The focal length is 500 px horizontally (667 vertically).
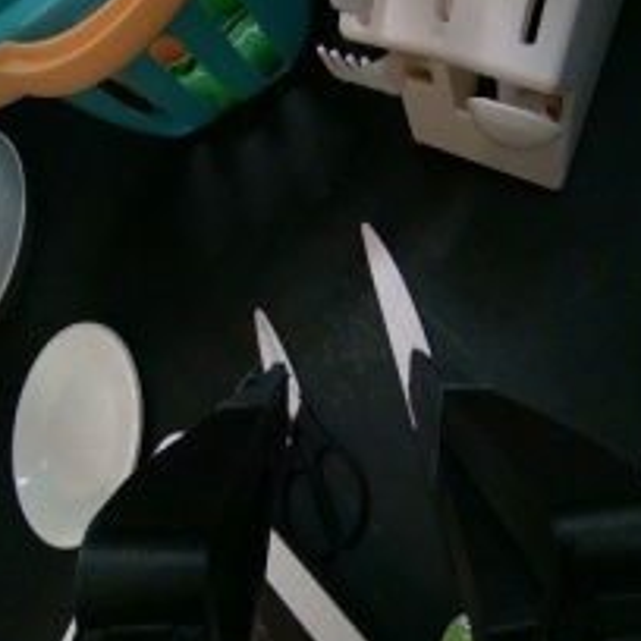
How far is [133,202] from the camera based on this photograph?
333mm

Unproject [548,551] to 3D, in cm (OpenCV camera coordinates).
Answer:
(3.4, 2.6, 7.3)

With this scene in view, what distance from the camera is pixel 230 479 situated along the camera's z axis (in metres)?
0.087

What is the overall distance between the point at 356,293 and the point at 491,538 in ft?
0.509

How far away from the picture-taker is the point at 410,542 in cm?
22.9

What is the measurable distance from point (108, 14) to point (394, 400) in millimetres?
175

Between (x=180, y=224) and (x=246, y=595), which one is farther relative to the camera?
(x=180, y=224)

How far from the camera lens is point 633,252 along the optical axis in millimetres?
212

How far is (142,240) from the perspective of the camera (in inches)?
12.73

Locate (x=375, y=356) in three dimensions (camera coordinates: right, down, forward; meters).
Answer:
(0.028, 0.014, 0.247)

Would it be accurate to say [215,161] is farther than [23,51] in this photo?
Yes

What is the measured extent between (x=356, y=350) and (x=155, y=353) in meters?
0.131

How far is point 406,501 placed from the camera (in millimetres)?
231

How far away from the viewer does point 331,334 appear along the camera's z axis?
258mm

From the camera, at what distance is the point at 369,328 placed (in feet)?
0.826

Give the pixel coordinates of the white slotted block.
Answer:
(491, 36)

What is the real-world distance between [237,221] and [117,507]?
22.6 cm
